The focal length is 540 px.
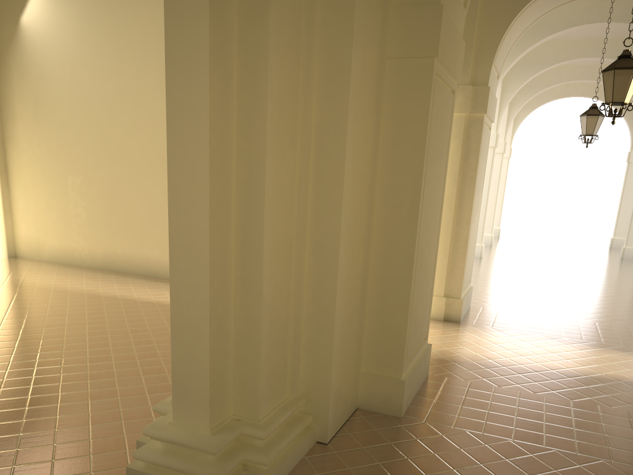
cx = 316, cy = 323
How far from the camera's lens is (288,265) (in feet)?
15.0

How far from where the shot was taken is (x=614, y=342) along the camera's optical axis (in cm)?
916

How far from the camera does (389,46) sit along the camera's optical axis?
16.6 feet

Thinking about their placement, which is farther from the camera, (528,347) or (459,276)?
(459,276)

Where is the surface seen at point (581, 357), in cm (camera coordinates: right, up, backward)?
(405, -51, -827)

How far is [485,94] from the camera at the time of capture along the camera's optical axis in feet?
29.1

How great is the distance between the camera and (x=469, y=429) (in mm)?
5667

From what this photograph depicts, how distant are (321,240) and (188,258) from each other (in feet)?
4.14

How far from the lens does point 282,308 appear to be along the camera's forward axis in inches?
181

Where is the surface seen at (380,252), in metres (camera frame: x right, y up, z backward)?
(0.66, 0.73, -5.57)

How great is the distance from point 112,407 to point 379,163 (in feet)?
12.2

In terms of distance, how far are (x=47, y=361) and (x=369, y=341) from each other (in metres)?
4.15

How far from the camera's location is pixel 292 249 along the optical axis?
4597 millimetres

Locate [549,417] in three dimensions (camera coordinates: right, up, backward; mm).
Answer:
(2619, -1046, -6076)

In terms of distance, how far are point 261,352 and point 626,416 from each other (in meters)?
4.49

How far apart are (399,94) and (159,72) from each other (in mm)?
7769

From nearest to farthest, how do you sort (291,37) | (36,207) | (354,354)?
1. (291,37)
2. (354,354)
3. (36,207)

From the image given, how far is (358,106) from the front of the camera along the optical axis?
15.0 feet

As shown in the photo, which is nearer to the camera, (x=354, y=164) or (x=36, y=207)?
(x=354, y=164)

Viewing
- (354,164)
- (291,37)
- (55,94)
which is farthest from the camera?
(55,94)

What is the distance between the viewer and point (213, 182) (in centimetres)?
380

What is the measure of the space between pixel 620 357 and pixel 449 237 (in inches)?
131

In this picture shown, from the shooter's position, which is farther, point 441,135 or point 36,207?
point 36,207
